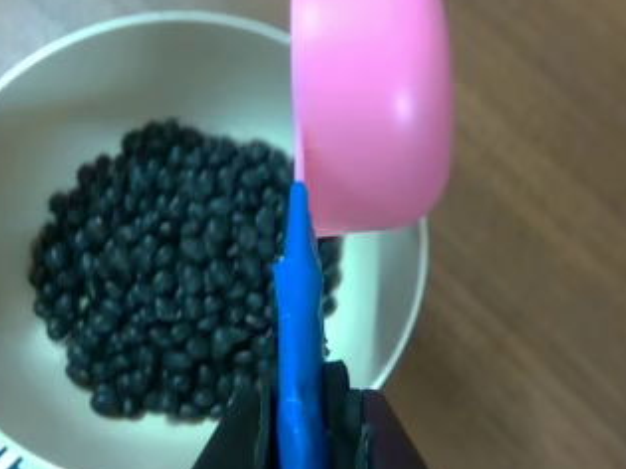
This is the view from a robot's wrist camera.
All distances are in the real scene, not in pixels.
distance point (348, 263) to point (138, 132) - 10.8 cm
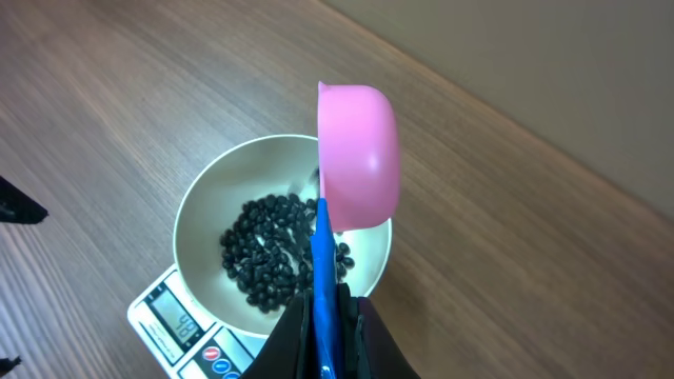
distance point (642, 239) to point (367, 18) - 44.8 cm
